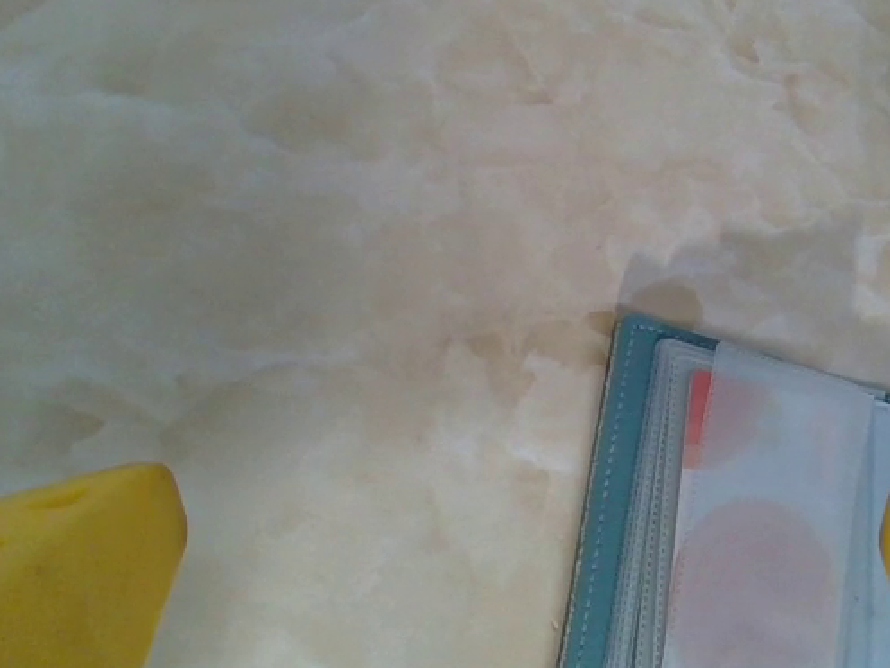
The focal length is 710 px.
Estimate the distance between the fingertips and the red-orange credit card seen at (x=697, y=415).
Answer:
0.112 metres
